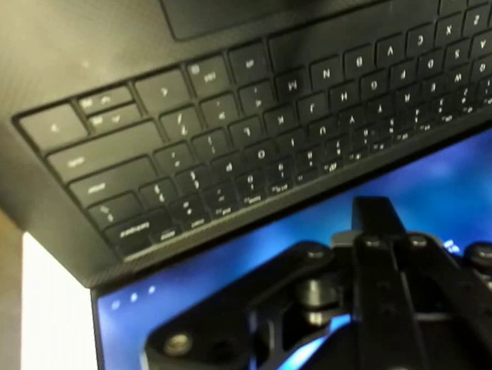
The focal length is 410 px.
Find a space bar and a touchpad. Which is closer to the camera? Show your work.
Space bar: pixel (316, 42), depth: about 19.3 cm
Touchpad: pixel (210, 3), depth: about 16.1 cm
Depths: 16.1 < 19.3
Closer to the camera: touchpad
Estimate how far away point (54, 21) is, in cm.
14.2
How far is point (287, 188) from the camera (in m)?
0.25
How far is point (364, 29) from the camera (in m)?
0.20
